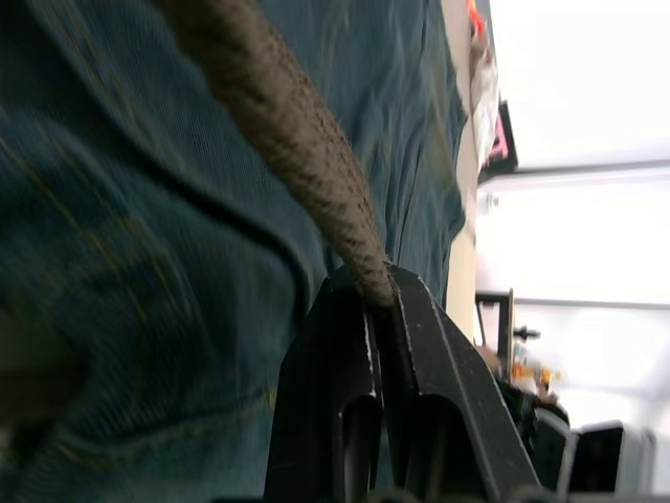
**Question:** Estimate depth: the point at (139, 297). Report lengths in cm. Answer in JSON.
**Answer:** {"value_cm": 9.2}

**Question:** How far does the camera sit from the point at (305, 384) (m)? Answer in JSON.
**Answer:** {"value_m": 0.062}

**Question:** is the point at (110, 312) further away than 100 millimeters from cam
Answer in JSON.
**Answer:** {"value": false}

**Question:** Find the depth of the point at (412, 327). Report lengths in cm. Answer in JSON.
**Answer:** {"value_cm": 6.6}

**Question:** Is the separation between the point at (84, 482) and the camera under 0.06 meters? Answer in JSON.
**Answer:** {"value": false}

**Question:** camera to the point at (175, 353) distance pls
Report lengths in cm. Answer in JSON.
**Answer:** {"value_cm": 10.0}

